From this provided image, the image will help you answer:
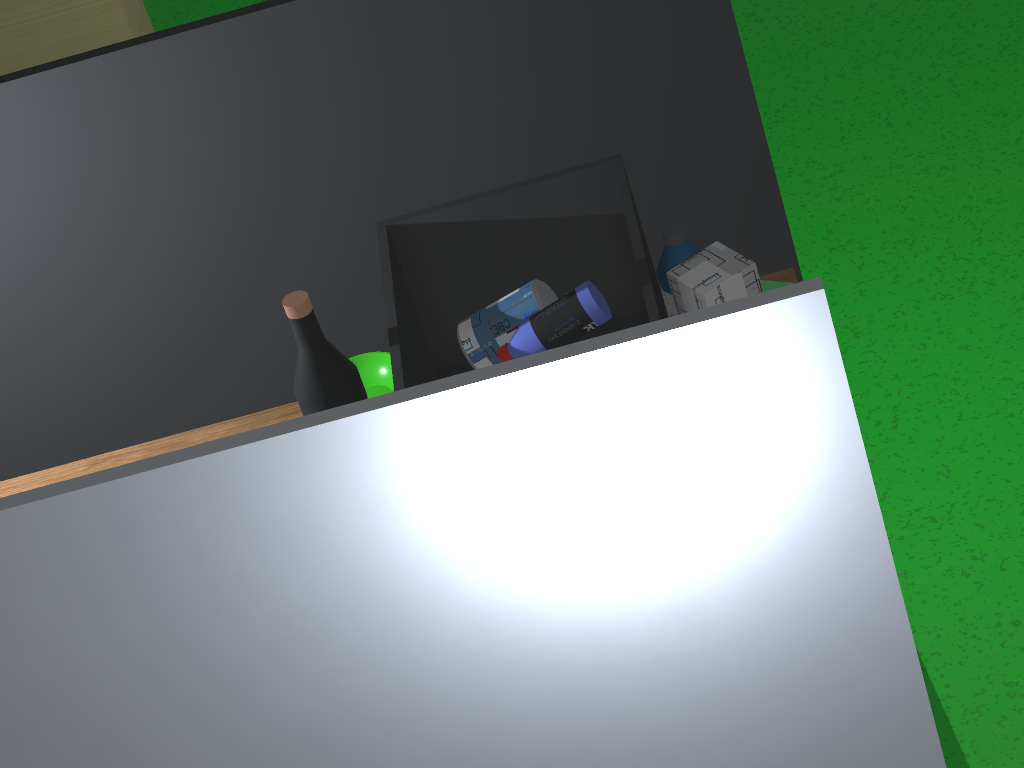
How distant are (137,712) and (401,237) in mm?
887

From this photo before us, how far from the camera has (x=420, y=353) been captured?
3.662m

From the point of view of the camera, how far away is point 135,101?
3786mm

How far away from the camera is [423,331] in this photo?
3765 millimetres

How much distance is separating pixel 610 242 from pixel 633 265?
0.146ft

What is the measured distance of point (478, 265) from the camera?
146.40 inches

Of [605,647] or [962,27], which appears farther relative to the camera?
[962,27]

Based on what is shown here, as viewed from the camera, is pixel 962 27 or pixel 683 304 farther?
pixel 962 27

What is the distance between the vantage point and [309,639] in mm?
2947

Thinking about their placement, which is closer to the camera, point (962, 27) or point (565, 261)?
point (565, 261)

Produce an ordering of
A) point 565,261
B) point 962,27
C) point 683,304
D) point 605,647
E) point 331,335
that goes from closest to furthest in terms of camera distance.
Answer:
point 605,647 → point 683,304 → point 565,261 → point 331,335 → point 962,27

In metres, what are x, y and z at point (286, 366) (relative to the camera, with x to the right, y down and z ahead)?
(-0.291, -0.023, 4.024)

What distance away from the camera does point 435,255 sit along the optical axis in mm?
3705

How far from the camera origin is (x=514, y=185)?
3.669 meters

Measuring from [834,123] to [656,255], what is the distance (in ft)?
4.241

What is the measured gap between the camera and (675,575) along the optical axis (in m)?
2.939

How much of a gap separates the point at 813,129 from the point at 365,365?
159.1cm

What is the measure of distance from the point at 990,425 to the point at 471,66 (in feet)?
3.518

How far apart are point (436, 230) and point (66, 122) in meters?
0.485

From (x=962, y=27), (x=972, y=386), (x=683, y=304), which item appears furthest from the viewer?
(x=962, y=27)

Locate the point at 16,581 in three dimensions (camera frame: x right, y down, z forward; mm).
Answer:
(-458, 182, 2880)

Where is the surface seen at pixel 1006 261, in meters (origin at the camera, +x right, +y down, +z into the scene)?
(0.753, -0.186, 4.747)

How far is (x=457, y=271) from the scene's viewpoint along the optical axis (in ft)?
12.207
